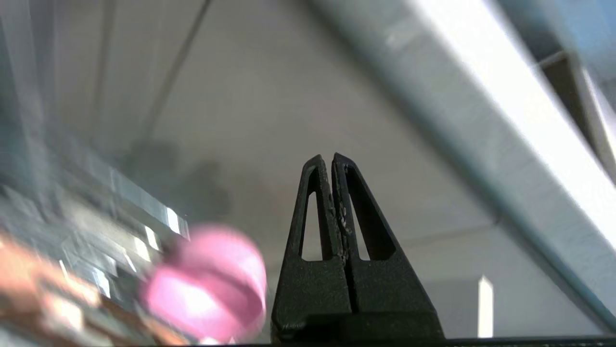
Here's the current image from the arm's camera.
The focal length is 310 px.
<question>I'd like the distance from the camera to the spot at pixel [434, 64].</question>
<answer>roughly 18.4 cm</answer>
